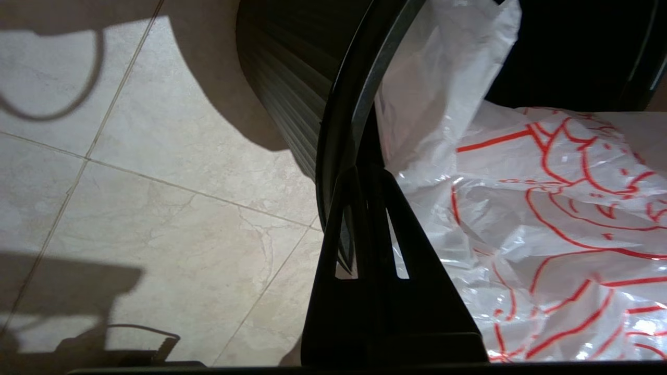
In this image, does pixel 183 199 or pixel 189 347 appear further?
pixel 189 347

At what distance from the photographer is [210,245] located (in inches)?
18.61

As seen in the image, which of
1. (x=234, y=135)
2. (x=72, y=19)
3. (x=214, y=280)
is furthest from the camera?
(x=214, y=280)

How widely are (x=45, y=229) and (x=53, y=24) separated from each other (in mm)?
210

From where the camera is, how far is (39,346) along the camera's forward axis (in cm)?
43.7

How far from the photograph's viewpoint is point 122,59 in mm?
316

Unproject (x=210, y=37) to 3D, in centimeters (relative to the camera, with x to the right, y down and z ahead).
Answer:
(-12.2, -15.3, 34.1)

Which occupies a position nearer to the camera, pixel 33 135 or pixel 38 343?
pixel 33 135

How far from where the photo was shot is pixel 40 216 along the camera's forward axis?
0.356 m

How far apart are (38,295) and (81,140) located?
0.206 metres

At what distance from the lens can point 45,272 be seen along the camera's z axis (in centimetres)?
38.9

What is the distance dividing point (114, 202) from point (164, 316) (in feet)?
0.690

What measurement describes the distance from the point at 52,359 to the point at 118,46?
420 millimetres

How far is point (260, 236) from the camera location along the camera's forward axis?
507 millimetres

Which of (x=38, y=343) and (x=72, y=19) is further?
(x=38, y=343)

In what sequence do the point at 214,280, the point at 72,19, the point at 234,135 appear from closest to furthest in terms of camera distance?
1. the point at 72,19
2. the point at 234,135
3. the point at 214,280

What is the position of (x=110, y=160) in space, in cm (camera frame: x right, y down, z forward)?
(-23.1, -3.2, 35.7)

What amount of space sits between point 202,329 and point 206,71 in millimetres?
407

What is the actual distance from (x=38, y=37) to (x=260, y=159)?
231 mm

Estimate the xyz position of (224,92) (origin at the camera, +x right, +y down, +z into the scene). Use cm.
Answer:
(-11.9, -10.8, 37.5)

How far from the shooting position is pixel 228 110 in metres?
0.387

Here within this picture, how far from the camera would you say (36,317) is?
0.414 metres

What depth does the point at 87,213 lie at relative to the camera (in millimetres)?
375
